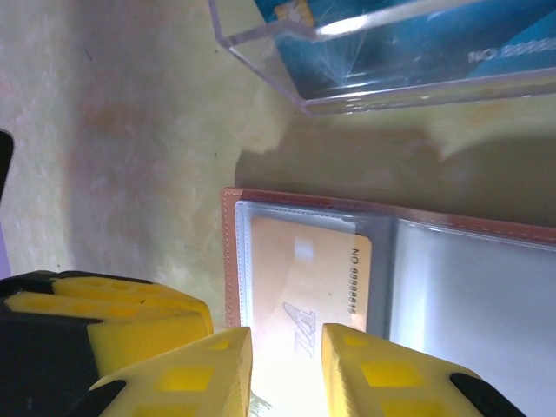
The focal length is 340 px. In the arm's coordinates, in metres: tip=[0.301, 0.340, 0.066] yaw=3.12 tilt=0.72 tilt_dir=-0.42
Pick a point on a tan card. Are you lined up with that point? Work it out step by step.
Tan card: pixel (309, 269)
Going straight down, the gripper lands at: (351, 295)
Offset right in the image: about -0.017 m
Offset up in the image: about 0.006 m
Image right, in the arm's axes = (cos(yaw), sin(yaw)) = (cos(3.12), sin(3.12)) = (-1.000, 0.022)
Image up, in the arm's axes = (-sin(yaw), cos(yaw)) = (-0.022, -1.000)
Move = offset right * image right + offset up * image up = -0.017 * (-1.000, 0.022) + 0.006 * (-0.022, -1.000) = (0.017, -0.006) m
Goal = tip + move = (0.301, 0.340) + (0.017, -0.006) = (0.318, 0.334) m
Distance to move = sqrt(0.017^2 + (-0.006)^2) = 0.018 m
Lined up (within 0.02 m)? 0.018 < 0.02, so yes
